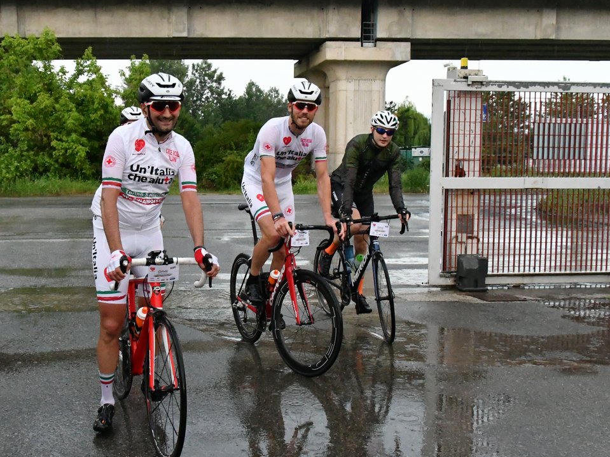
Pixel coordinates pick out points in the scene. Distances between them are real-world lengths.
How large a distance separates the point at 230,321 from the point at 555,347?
9.61 ft

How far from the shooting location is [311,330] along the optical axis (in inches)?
230

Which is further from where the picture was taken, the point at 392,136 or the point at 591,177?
the point at 591,177

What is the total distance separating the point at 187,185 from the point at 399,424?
1.94 metres

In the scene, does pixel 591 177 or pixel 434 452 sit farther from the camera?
pixel 591 177

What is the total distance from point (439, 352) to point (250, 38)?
27.4 m

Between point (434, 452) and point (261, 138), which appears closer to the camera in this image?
point (434, 452)

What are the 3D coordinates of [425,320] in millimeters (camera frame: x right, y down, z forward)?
(1169, 903, 7742)

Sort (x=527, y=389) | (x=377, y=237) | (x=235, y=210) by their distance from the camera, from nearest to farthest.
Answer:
(x=527, y=389), (x=377, y=237), (x=235, y=210)

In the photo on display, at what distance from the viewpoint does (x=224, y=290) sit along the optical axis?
9.05 metres

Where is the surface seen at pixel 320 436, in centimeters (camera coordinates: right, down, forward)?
(8, 121, 453)

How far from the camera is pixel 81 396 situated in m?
5.10

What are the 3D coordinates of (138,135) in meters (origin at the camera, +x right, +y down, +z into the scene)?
(-0.96, -0.54, 4.39)

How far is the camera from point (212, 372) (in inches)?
227

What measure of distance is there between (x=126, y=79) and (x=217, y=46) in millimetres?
4940

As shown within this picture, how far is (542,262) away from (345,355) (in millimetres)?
4338

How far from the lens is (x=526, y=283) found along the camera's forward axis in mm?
9762

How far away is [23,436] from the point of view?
4.35 m

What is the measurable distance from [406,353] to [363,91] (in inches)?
1111

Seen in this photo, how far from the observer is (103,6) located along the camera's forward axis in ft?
101

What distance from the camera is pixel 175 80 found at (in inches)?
171

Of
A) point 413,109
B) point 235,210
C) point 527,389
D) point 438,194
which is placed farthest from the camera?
point 413,109

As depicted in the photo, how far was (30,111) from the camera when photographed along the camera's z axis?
29545mm
